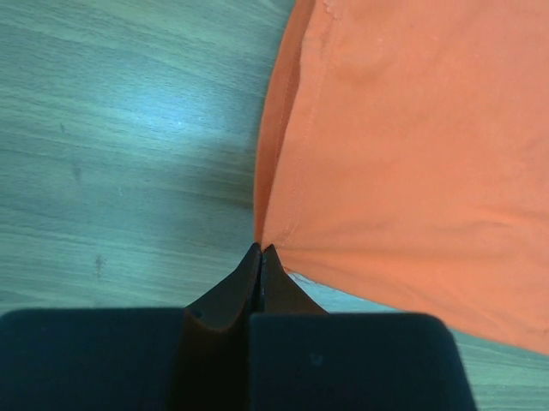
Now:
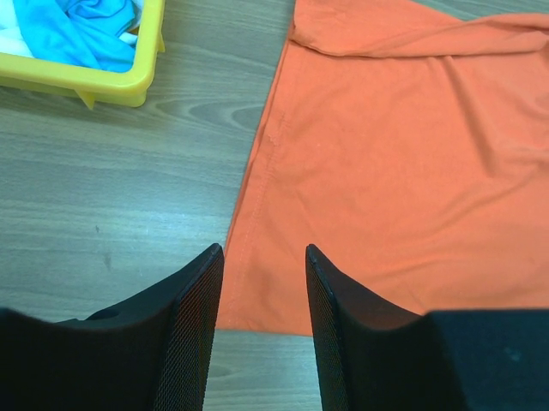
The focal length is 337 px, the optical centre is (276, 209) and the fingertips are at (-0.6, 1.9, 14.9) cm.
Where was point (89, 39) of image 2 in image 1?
out of view
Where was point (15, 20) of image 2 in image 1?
out of view
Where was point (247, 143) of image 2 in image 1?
[275, 31]
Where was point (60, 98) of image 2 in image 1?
out of view
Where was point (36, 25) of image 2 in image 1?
out of view
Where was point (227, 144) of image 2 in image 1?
[248, 28]
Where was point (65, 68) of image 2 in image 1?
out of view
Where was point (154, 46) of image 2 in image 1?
out of view
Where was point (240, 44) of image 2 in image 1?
out of view
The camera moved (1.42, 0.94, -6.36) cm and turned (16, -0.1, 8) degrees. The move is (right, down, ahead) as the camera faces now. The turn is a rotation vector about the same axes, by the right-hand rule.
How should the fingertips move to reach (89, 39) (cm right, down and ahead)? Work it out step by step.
Same point in image 1: out of view, so can't triangulate
Estimated depth: about 24.6 cm
Right of the camera: about -13.9 cm
Down from the camera: about -12.6 cm
Offset = (right, down, depth) - fingertips = (-13.9, -12.6, 24.6) - (-0.6, 1.9, 14.9) = (-13.3, -14.5, 9.7) cm
Would closing now pinch that exact spot? no
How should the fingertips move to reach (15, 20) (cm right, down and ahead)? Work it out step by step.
Same point in image 1: out of view, so can't triangulate
Estimated depth: about 23.6 cm
Right of the camera: about -18.5 cm
Down from the camera: about -13.4 cm
Offset = (right, down, depth) - fingertips = (-18.5, -13.4, 23.6) - (-0.6, 1.9, 14.9) = (-17.9, -15.3, 8.7) cm
Would closing now pinch that exact spot? no
